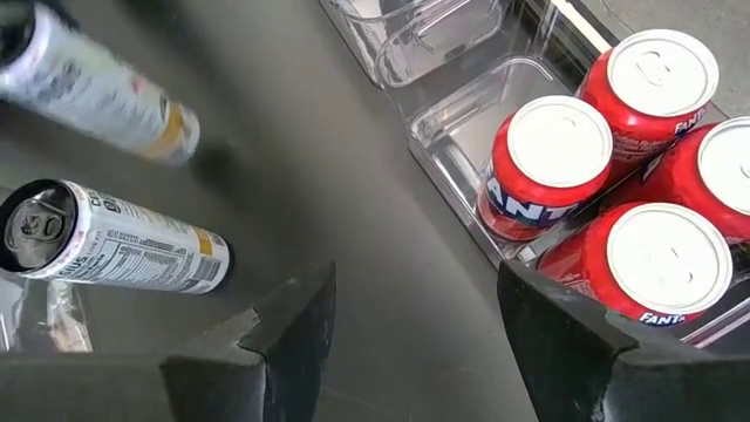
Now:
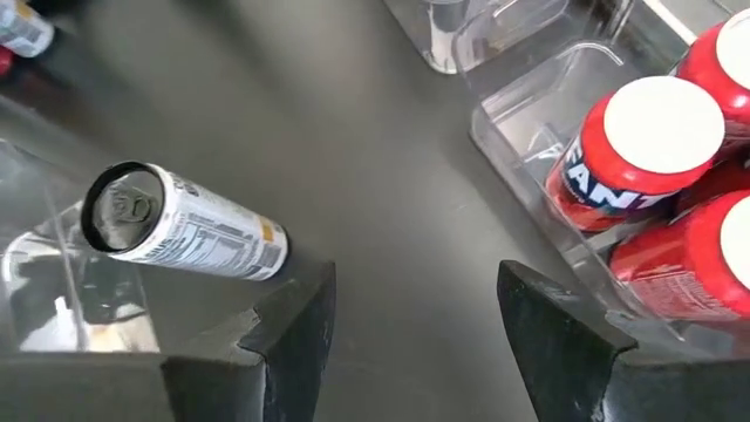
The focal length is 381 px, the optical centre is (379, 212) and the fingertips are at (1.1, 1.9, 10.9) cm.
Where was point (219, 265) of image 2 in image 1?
[149, 280]
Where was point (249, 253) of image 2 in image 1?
[182, 267]
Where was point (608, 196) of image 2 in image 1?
[520, 208]
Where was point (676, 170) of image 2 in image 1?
[571, 184]
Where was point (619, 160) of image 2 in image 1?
[522, 175]
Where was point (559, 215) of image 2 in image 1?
[489, 225]
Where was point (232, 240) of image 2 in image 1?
[161, 255]
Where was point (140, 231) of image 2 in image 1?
[53, 250]
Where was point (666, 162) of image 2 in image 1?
[564, 176]
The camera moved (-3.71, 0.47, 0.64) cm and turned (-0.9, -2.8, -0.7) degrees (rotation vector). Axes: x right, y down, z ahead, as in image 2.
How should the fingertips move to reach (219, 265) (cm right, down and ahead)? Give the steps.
Same point in image 1: (149, 280)
Lens distortion: small
With the camera's turn undone = (149, 280) rotated by (0.9, 2.8, 0.7) degrees = (173, 269)
Disparity in x = 173 - 219 = -46 px
Pixels from centre = 173 - 379 = -206 px
Depth = (focal length * move right - pixels from centre * move ahead) / disparity = (381 * (-3.71) - (-206) * 0.64) / (-46) = (-1413.51 - (-131.84)) / (-46) = -1281.67 / (-46) = 27.9 cm
Right of the camera = (x - centre x) * depth / focal length = (219 - 379) * 27.9 / 381 = -11.7 cm
Down from the camera = (y - centre y) * depth / focal length = (265 - 212) * 27.9 / 381 = 3.9 cm
Offset = (right, down, depth) - fingertips = (-11.7, 3.9, 27.9) - (1.1, 1.9, 10.9) = (-12.8, 2.0, 17.0) cm
Between the fingers? no
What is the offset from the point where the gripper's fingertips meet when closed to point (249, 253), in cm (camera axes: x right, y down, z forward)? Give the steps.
Same point in image 1: (182, 267)
Lens distortion: small
With the camera's turn undone = (182, 267) rotated by (0.9, 2.8, 0.7) degrees = (205, 257)
Disparity in x = 205 - 249 = -44 px
Pixels from centre = 205 - 379 = -174 px
Depth = (focal length * move right - pixels from centre * move ahead) / disparity = (381 * (-3.71) - (-174) * 0.64) / (-44) = (-1413.51 - (-111.36)) / (-44) = -1302.15 / (-44) = 29.6 cm
Right of the camera = (x - centre x) * depth / focal length = (249 - 379) * 29.6 / 381 = -10.1 cm
Down from the camera = (y - centre y) * depth / focal length = (253 - 212) * 29.6 / 381 = 3.2 cm
Offset = (right, down, depth) - fingertips = (-10.1, 3.2, 29.6) - (1.1, 1.9, 10.9) = (-11.2, 1.3, 18.7) cm
Between the fingers? no
